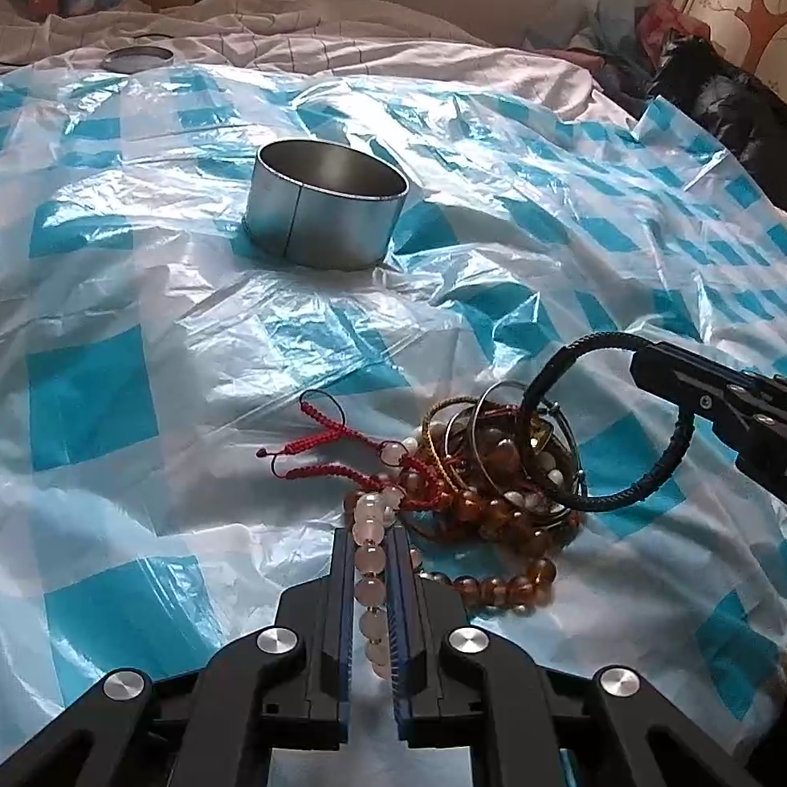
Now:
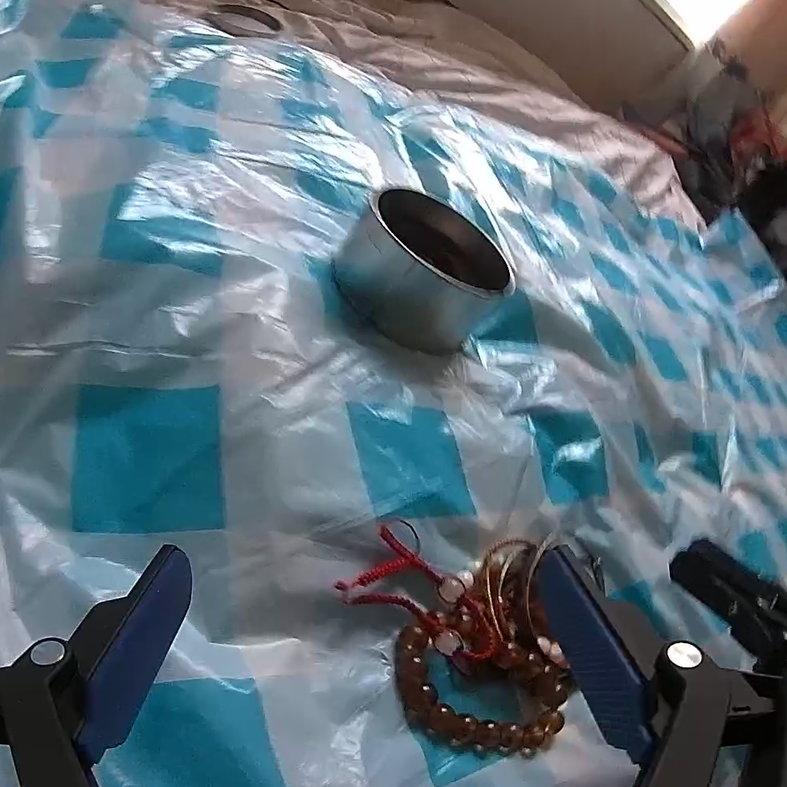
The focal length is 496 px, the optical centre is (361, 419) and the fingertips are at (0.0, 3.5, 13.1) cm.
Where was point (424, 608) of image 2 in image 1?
[365, 474]
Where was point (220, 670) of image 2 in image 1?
[159, 553]
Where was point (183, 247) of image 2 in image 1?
[98, 234]
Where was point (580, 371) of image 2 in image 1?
[505, 254]
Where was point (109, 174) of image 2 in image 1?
[31, 201]
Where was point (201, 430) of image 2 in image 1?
[129, 363]
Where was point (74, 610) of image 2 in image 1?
[35, 530]
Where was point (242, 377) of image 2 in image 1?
[158, 313]
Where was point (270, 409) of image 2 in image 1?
[183, 330]
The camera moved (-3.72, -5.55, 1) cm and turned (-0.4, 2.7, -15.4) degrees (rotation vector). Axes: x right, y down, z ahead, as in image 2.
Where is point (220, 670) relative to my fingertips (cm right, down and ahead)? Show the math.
Match in image 1: (159, 553)
Lens distortion: too large to triangulate
Depth by eye ≈ 13.9 cm
Right of the camera ≈ -4.5 cm
Down from the camera ≈ 8.0 cm
Offset = (right, down, depth) − fingertips = (-4.5, 8.0, 13.9) − (0.0, 3.5, 13.1) = (-4.5, 4.5, 0.8) cm
Between the fingers? no
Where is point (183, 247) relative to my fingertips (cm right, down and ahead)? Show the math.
Match in image 1: (98, 234)
Lens distortion: too large to triangulate
Depth by eye ≈ 20.3 cm
Right of the camera ≈ -8.0 cm
Down from the camera ≈ -7.7 cm
Offset = (right, down, depth) − fingertips = (-8.0, -7.7, 20.3) − (0.0, 3.5, 13.1) = (-8.0, -11.2, 7.2) cm
Between the fingers? no
